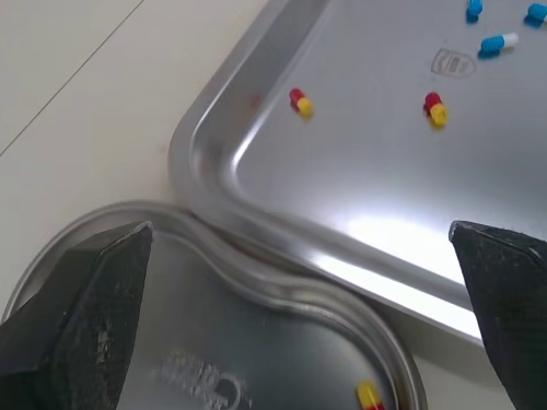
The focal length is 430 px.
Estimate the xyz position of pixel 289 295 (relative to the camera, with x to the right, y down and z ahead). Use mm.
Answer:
(7, 42, 200)

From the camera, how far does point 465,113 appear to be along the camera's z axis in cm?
23.5

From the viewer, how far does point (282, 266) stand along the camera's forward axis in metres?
0.190

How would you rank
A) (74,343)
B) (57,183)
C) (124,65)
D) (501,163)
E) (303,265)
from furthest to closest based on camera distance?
(124,65)
(57,183)
(501,163)
(303,265)
(74,343)

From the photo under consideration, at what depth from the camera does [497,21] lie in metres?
0.262

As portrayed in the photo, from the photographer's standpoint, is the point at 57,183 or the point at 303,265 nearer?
the point at 303,265

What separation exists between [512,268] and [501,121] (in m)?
0.178

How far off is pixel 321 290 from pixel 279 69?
14.4 cm

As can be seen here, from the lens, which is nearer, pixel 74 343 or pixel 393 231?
pixel 74 343

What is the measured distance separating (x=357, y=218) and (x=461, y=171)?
0.193 ft

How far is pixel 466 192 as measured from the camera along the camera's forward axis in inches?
8.37

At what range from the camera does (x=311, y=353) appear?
190 millimetres

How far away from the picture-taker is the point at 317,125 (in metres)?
0.245

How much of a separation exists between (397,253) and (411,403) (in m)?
0.068

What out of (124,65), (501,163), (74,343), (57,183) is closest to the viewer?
(74,343)

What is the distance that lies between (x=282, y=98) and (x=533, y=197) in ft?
0.468

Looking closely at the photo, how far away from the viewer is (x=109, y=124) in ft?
0.901

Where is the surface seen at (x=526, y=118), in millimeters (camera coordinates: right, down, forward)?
(134, -46, 227)

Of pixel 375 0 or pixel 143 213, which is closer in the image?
pixel 143 213

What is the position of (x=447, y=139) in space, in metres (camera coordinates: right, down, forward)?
(0.093, -0.035, 0.229)

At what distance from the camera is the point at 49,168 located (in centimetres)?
26.5

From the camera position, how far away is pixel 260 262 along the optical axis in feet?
0.633

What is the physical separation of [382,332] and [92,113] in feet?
0.745
